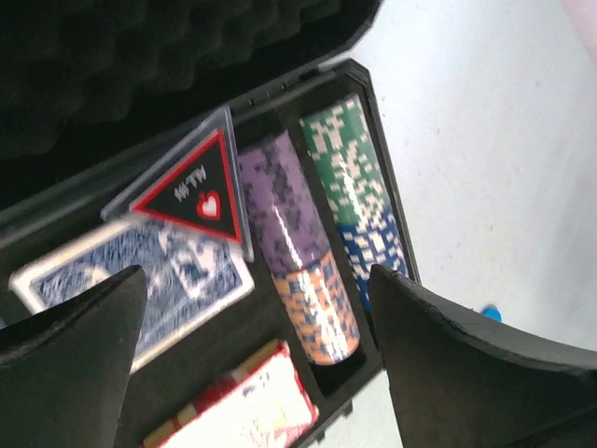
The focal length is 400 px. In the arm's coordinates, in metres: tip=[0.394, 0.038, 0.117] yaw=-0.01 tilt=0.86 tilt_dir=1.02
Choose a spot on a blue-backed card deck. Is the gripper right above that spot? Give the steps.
Blue-backed card deck: pixel (199, 279)
Going straight down, the gripper lands at: (203, 247)
Gap right in the image ≈ -0.003 m
Gap up in the image ≈ -0.016 m
Image right, in the arm's axes = (cos(yaw), sin(yaw)) = (cos(-0.01), sin(-0.01)) = (1.000, -0.010)
Image up, in the arm's axes = (-sin(yaw), cos(yaw)) = (0.010, 1.000)
Move = gap right * image right + gap up * image up = -0.003 * (1.000, -0.010) + (-0.016) * (0.010, 1.000) = (-0.003, -0.016) m
Target = tip + move = (0.394, 0.038) + (-0.003, -0.016) = (0.391, 0.022) m
Distance to move = sqrt((-0.003)^2 + (-0.016)^2) = 0.016 m
Lined up (within 0.02 m)? 0.016 < 0.02, so yes
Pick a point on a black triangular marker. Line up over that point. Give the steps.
Black triangular marker: pixel (187, 193)
Going straight down, the gripper lands at: (203, 247)
Gap right in the image ≈ -0.009 m
Gap up in the image ≈ 0.027 m
Image right, in the arm's axes = (cos(yaw), sin(yaw)) = (cos(-0.01), sin(-0.01)) = (1.000, -0.010)
Image up, in the arm's axes = (-sin(yaw), cos(yaw)) = (0.010, 1.000)
Move = gap right * image right + gap up * image up = -0.009 * (1.000, -0.010) + 0.027 * (0.010, 1.000) = (-0.009, 0.027) m
Target = tip + move = (0.394, 0.038) + (-0.009, 0.027) = (0.385, 0.065) m
Distance to move = sqrt((-0.009)^2 + 0.027^2) = 0.028 m
Lined up already (within 0.02 m)? 0.028 >= 0.02, so no
